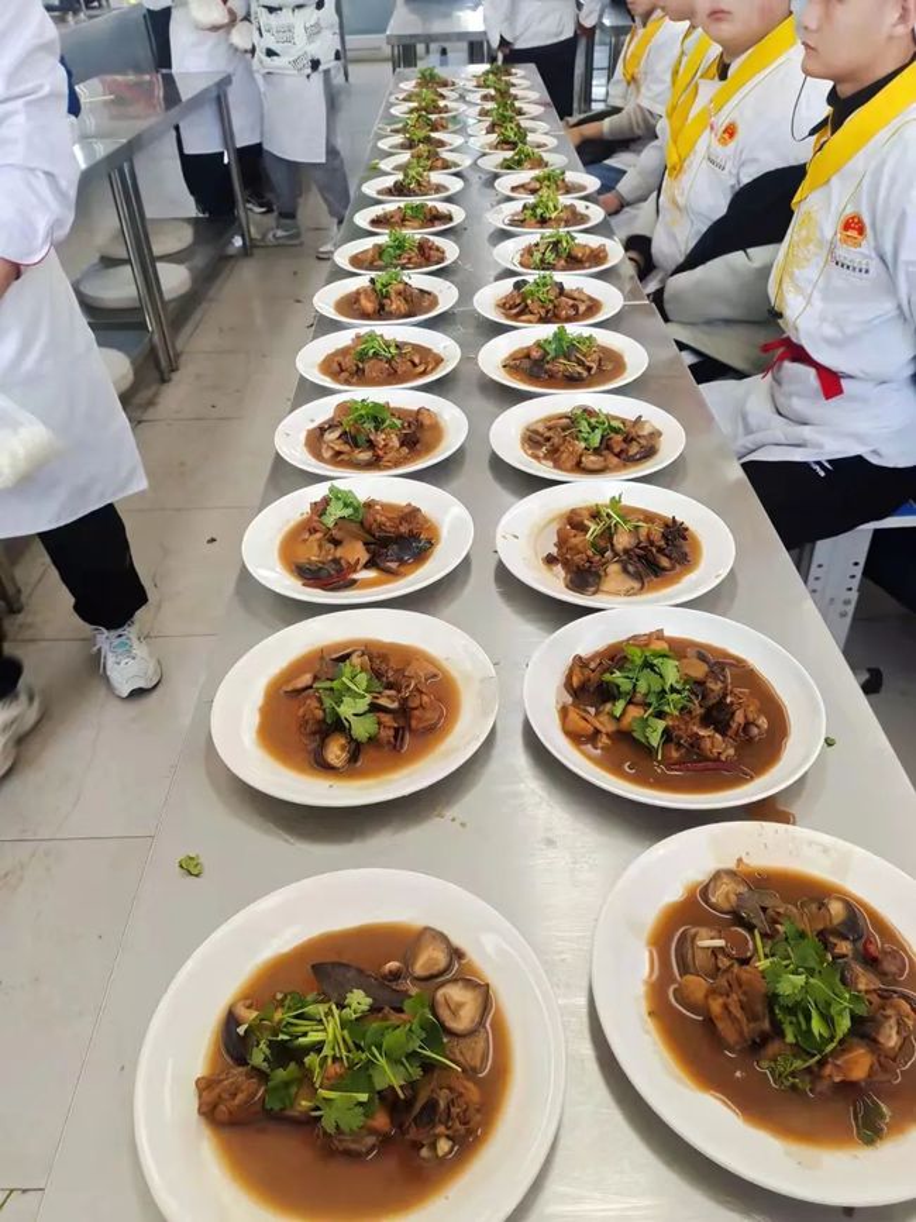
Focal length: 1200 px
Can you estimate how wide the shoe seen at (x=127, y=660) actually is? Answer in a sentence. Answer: The breadth of the shoe seen at (x=127, y=660) is about 0.09 meters.
